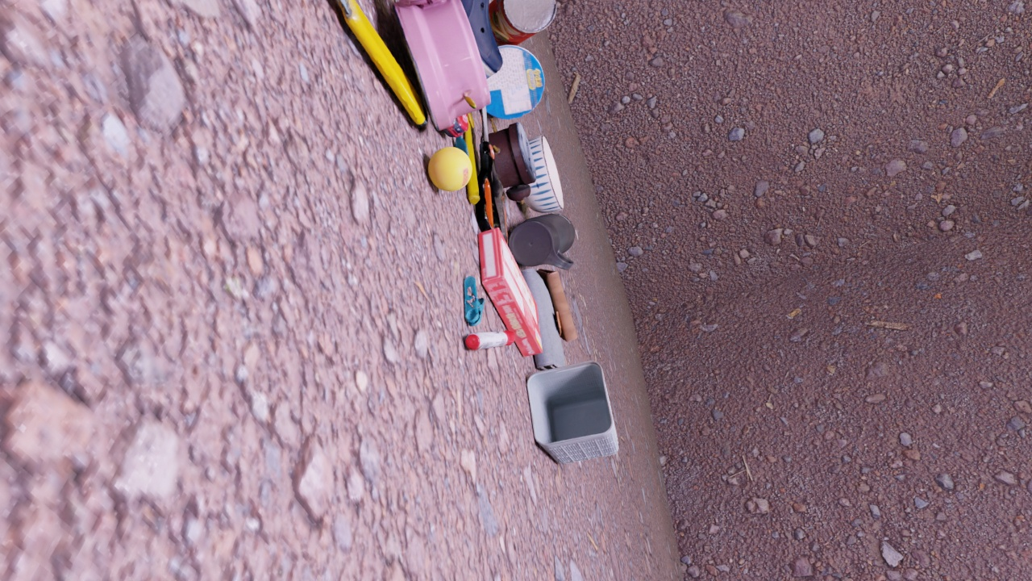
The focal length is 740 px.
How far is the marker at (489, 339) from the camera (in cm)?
71.9
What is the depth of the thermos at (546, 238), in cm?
106.0
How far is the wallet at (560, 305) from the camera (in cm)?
108.3
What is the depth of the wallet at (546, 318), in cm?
99.2
